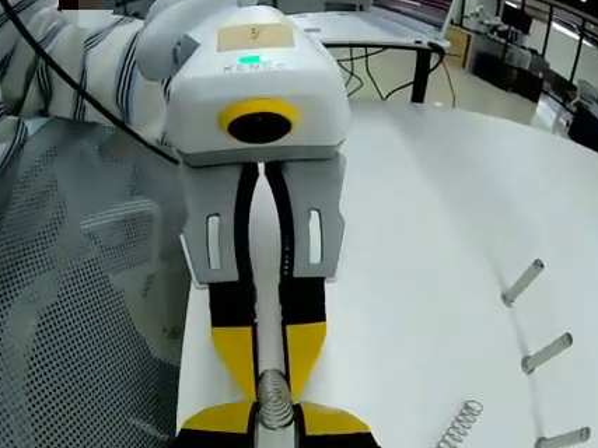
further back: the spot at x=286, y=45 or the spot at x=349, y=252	the spot at x=349, y=252
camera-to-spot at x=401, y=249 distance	27 centimetres
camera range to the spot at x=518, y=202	34 centimetres
